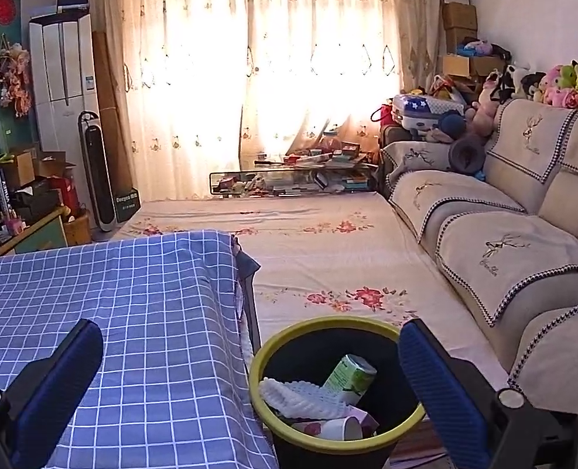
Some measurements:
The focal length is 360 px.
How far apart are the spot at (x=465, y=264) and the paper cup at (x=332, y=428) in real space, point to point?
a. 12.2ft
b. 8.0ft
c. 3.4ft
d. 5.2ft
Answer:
c
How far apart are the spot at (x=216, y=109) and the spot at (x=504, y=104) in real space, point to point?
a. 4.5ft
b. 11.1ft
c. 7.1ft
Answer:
c
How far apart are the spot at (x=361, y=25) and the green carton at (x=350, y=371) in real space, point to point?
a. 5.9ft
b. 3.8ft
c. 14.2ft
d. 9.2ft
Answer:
d
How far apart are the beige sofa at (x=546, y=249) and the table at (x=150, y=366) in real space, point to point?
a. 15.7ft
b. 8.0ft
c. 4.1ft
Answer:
c
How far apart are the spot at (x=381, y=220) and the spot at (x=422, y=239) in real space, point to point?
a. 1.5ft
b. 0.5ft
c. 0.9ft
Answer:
a
